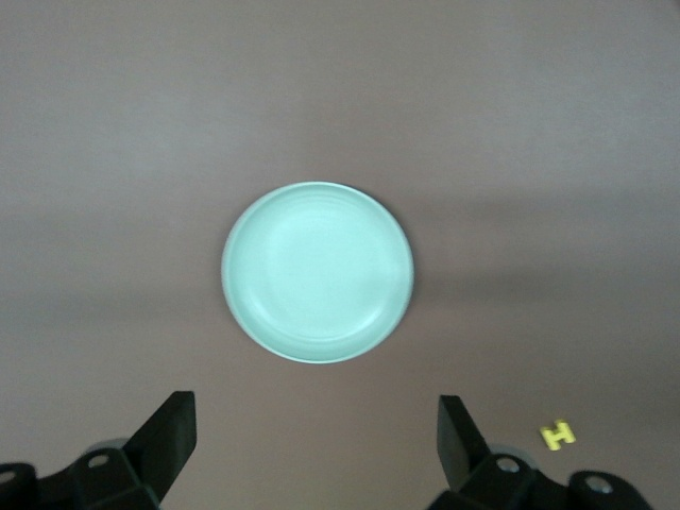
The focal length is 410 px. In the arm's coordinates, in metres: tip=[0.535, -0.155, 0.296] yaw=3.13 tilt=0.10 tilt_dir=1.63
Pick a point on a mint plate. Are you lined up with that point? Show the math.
Mint plate: pixel (318, 272)
Where the gripper would land: (332, 265)
Gap right in the picture ≈ -0.016 m
Gap up in the picture ≈ -0.008 m
Picture right, in the arm's axes = (cos(yaw), sin(yaw)) = (cos(3.13), sin(3.13)) = (-1.000, 0.012)
Picture up, in the arm's axes = (-sin(yaw), cos(yaw)) = (-0.012, -1.000)
Move = gap right × picture right + gap up × picture up = -0.016 × (-1.000, 0.012) + (-0.008) × (-0.012, -1.000) = (0.016, 0.008) m
New position = tip + move = (0.535, -0.155) + (0.016, 0.008) = (0.551, -0.147) m
Distance to move = √(0.016² + 0.008²) = 0.018 m
Lined up (within 0.02 m)? 0.018 < 0.02, so yes
